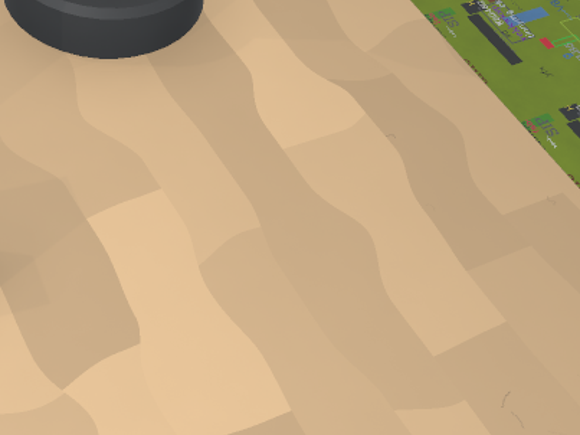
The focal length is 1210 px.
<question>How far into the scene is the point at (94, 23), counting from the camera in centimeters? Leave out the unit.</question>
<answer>61.3</answer>
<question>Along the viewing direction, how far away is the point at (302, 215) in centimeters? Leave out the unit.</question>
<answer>58.7</answer>
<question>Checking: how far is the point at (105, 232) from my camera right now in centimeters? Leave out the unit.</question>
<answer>56.3</answer>
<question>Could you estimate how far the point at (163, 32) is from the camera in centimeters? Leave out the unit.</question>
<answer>63.4</answer>
